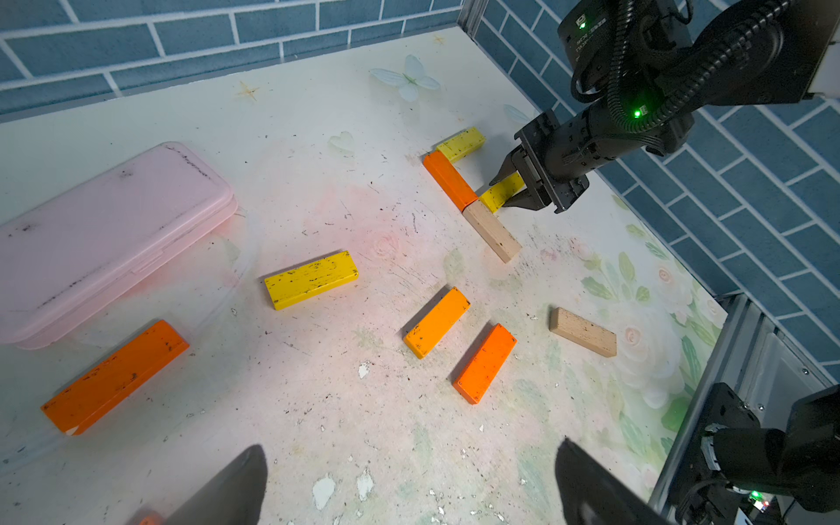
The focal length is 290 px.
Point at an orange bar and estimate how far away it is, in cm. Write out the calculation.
Location: (106, 385)
Opposite edges: (103, 361), (128, 394)
Apparent size = sqrt((128 - 103)^2 + (394 - 361)^2) = 41 px
Real size ≈ 3.2 cm
Depth = focal length * real size / apparent size = 290 * 3.2 / 41 = 22.6 cm
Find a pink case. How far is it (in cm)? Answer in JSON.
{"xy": [80, 248], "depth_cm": 24.0}
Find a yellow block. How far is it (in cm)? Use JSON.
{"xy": [330, 272], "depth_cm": 30.7}
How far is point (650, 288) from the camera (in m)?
0.46
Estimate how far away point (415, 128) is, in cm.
44.1
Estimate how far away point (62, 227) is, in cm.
24.2
